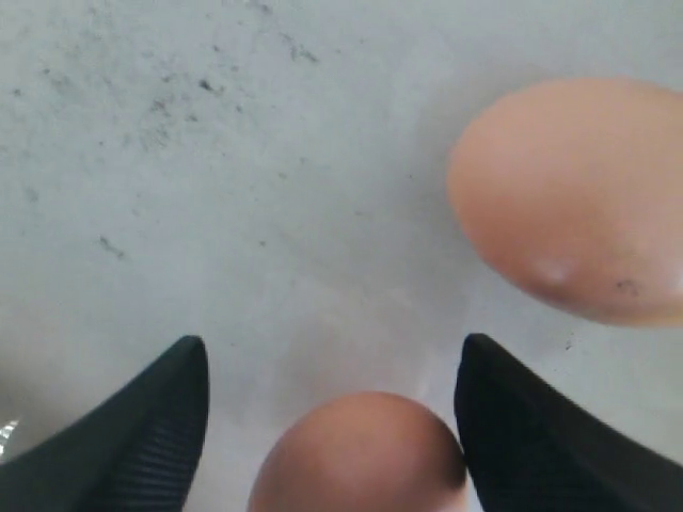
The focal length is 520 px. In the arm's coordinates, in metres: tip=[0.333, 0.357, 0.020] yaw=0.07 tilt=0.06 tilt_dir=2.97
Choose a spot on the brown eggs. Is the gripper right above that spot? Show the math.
Brown eggs: pixel (364, 453)
Going straight down, the gripper lands at: (337, 373)
Gap right in the image ≈ 0.006 m
Gap up in the image ≈ -0.002 m
Image right, in the arm's axes = (cos(yaw), sin(yaw)) = (cos(0.07), sin(0.07)) = (0.998, 0.070)
Image up, in the arm's axes = (-sin(yaw), cos(yaw)) = (-0.070, 0.998)
Move = gap right × image right + gap up × image up = 0.006 × (0.998, 0.070) + (-0.002) × (-0.070, 0.998) = (0.006, -0.002) m
Goal = tip + move = (0.333, 0.357) + (0.006, -0.002) = (0.339, 0.355) m
Length of the move = √(0.006² + (-0.002)²) = 0.006 m
Lined up (within 0.02 m)? 0.006 < 0.02, so yes
